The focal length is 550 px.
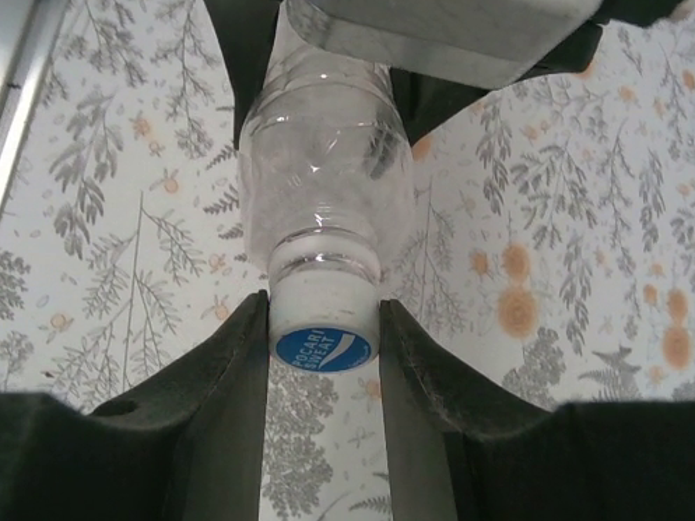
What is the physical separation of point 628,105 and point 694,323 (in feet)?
0.741

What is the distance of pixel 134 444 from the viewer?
0.047m

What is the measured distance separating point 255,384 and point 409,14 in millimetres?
78

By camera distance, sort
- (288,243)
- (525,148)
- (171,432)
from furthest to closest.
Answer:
(525,148) → (288,243) → (171,432)

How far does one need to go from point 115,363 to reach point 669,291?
0.500m

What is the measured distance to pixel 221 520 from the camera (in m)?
0.084

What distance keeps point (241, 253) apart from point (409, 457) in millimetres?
287

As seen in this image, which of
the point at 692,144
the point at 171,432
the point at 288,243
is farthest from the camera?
the point at 692,144

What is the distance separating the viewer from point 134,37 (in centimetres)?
35.5

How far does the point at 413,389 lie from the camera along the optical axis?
0.090m

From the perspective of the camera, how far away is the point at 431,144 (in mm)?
444

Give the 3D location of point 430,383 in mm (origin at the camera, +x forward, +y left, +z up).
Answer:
(89, -13, -20)

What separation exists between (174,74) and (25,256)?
0.492 ft

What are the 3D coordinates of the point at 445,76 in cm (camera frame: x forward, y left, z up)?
(9.1, -1.6, 3.1)

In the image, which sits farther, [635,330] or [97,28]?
[635,330]

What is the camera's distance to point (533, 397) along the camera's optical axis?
0.457m

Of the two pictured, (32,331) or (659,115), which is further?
(659,115)

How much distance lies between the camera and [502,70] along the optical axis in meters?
0.089

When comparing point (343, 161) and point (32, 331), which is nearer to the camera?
point (343, 161)

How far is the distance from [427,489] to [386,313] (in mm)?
57

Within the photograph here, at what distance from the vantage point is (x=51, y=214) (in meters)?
0.322

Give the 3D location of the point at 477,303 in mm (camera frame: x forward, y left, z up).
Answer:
(444, -104, -34)

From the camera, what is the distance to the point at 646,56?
1.881 feet
